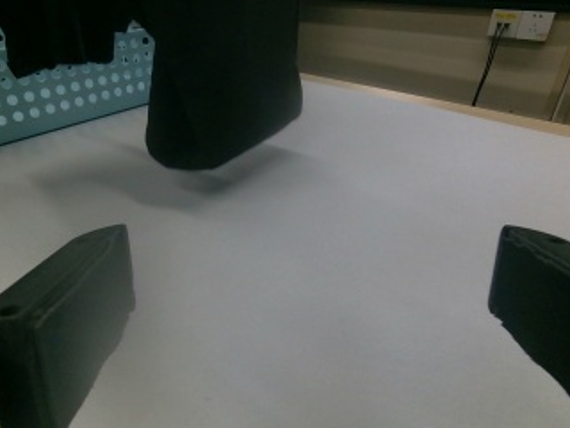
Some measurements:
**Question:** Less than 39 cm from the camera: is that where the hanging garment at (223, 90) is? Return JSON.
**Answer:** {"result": true}

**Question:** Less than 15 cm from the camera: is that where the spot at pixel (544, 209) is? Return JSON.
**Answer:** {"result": false}

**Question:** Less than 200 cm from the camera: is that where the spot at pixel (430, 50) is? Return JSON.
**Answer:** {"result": true}

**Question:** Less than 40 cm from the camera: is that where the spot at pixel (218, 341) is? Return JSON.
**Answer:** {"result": true}

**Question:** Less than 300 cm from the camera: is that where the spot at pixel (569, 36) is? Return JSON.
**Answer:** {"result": true}

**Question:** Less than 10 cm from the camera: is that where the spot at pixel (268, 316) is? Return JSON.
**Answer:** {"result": false}

